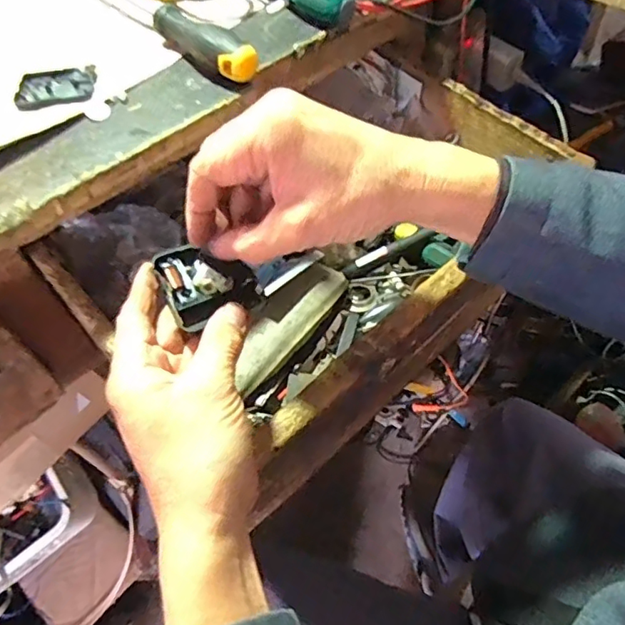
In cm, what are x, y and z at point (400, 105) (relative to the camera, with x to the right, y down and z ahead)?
(9.0, -21.2, 56.0)

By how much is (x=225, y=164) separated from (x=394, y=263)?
11.06 inches

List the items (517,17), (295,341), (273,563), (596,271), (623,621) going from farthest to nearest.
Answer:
(517,17) > (273,563) > (295,341) > (596,271) > (623,621)

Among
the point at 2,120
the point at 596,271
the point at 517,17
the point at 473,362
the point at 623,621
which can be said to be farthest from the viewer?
the point at 473,362

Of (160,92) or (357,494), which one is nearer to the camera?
(160,92)

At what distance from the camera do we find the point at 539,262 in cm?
30.7

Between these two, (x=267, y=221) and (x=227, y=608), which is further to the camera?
(x=267, y=221)

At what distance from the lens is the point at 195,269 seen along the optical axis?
0.344 metres

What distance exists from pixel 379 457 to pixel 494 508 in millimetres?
411

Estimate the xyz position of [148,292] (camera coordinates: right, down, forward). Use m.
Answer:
(-0.100, -0.012, 0.331)

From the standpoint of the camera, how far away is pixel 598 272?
30.3cm

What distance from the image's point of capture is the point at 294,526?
98.8cm

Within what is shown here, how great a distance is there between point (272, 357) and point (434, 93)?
0.303m

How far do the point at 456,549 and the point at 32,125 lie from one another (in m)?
0.753

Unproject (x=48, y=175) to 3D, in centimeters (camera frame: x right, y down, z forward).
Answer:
(-16.5, -8.5, 34.1)

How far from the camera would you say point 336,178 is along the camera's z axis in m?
0.277

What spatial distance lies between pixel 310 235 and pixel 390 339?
0.115m

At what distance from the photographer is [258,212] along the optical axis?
34.1 cm

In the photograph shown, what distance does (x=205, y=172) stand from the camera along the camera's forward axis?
0.286m

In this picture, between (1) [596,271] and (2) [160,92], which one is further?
(2) [160,92]

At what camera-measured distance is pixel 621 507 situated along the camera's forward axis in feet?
1.529

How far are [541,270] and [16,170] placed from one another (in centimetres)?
32.4

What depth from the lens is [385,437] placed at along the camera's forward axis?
1.090 meters
